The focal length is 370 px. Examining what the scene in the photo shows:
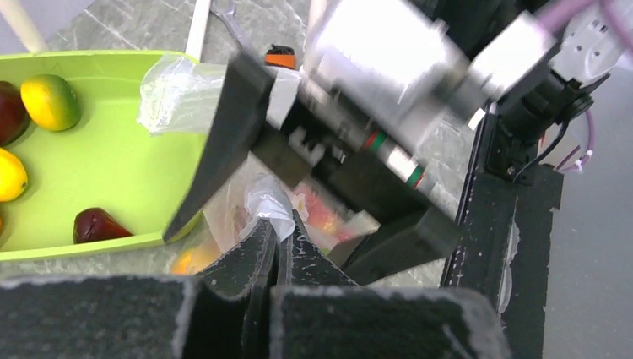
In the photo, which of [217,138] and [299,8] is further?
[299,8]

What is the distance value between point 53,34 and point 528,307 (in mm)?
819

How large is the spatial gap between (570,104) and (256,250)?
0.512 metres

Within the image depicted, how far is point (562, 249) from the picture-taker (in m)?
0.495

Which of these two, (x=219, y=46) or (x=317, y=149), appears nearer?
(x=317, y=149)

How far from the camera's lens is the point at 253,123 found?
0.577ft

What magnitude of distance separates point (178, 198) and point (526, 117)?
0.497 meters

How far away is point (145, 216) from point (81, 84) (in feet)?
0.742

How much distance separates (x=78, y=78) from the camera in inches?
19.55

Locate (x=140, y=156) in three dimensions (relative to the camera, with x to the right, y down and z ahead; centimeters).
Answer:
(-24.4, -3.2, 49.2)

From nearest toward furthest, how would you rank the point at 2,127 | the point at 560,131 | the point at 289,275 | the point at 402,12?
the point at 289,275
the point at 402,12
the point at 2,127
the point at 560,131

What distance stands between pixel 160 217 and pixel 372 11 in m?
0.417

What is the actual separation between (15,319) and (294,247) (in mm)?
71

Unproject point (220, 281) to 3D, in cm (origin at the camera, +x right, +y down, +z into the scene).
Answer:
(-2.0, 2.1, 7.4)

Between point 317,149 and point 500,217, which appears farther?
point 500,217

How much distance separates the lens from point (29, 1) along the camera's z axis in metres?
0.534

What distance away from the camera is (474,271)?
18.46 inches

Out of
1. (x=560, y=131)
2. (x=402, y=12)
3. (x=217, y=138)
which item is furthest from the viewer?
(x=560, y=131)

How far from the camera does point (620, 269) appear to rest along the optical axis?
49.1 centimetres

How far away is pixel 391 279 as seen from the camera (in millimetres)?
453

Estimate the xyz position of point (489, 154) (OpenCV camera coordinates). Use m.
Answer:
(0.256, -0.038, 0.552)

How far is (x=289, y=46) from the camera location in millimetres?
631

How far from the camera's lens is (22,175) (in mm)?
428
